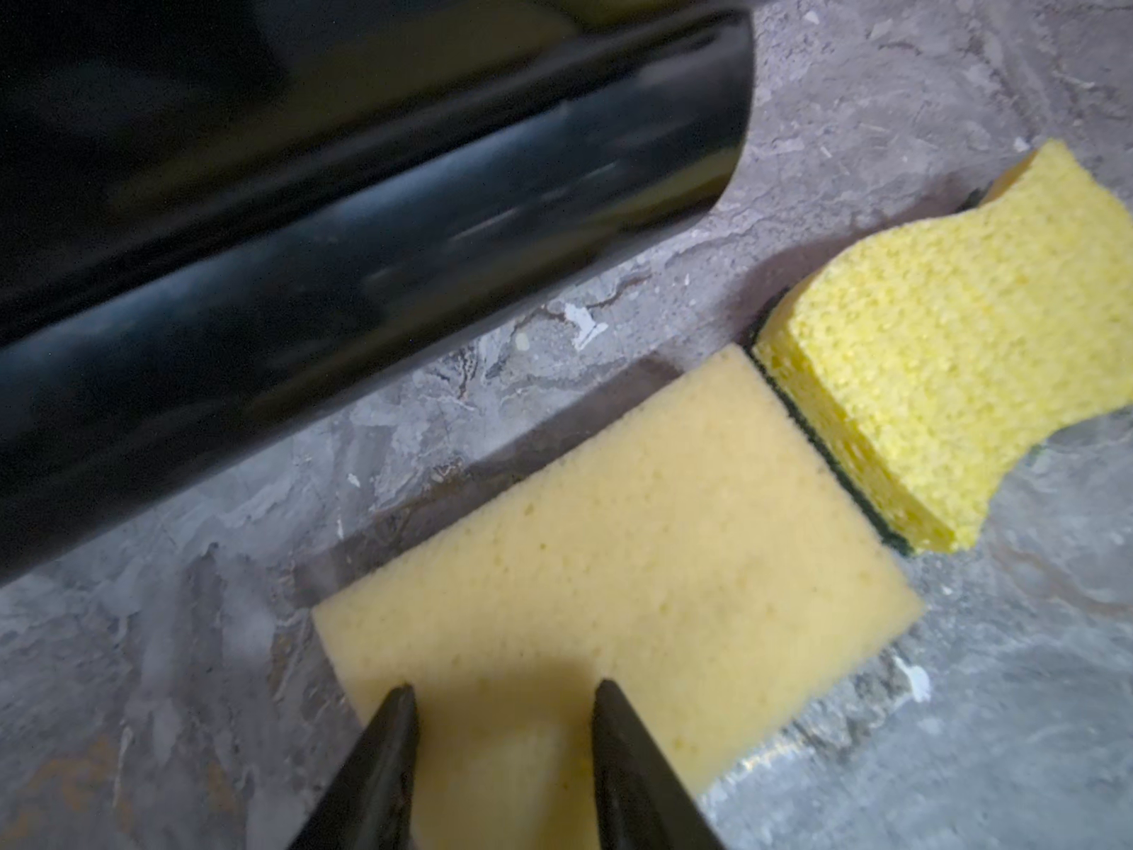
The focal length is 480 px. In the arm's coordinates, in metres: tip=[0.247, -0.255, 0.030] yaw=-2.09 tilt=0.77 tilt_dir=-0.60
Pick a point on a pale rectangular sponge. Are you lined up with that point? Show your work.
Pale rectangular sponge: at (628, 559)
Spot straight below the gripper: (503, 704)
Offset right in the image: about 0.026 m
Offset up in the image: about 0.027 m
Image right, in the arm's axes = (cos(yaw), sin(yaw)) = (cos(-2.09), sin(-2.09)) = (-0.496, -0.868)
Image up, in the arm's axes = (-sin(yaw), cos(yaw)) = (0.868, -0.496)
Move = offset right * image right + offset up * image up = 0.026 * (-0.496, -0.868) + 0.027 * (0.868, -0.496) = (0.011, -0.036) m
Goal = tip + move = (0.247, -0.255) + (0.011, -0.036) = (0.258, -0.291) m
Distance to move = sqrt(0.011^2 + (-0.036)^2) = 0.038 m
Lined up (within 0.02 m)? 0.038 >= 0.02, so no
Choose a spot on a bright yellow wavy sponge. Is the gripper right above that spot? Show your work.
Bright yellow wavy sponge: at (984, 338)
Spot straight below the gripper: (503, 704)
Offset right in the image: about 0.122 m
Offset up in the image: about 0.078 m
Image right, in the arm's axes = (cos(yaw), sin(yaw)) = (cos(-2.09), sin(-2.09)) = (-0.496, -0.868)
Image up, in the arm's axes = (-sin(yaw), cos(yaw)) = (0.868, -0.496)
Move = offset right * image right + offset up * image up = 0.122 * (-0.496, -0.868) + 0.078 * (0.868, -0.496) = (0.007, -0.145) m
Goal = tip + move = (0.247, -0.255) + (0.007, -0.145) = (0.254, -0.400) m
Distance to move = sqrt(0.007^2 + (-0.145)^2) = 0.145 m
Lined up (within 0.02 m)? 0.145 >= 0.02, so no
